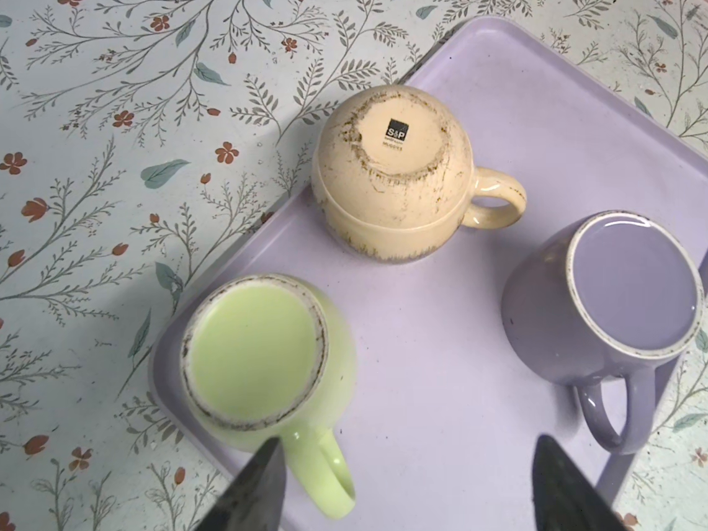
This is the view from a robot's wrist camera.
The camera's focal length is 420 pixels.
### Passing an item from the spot of the cream mug at <392, 172> to the spot of the green mug at <262, 353>, which image direction does it move: right or left?
Left

### For someone standing opposite the camera and facing it, is the cream mug at <392, 172> to their left or right of the purple mug at <618, 295>?
Right

### If a robot correctly reported which side of the green mug at <262, 353> the purple mug at <618, 295> is on, what did it report, right or left?
Right

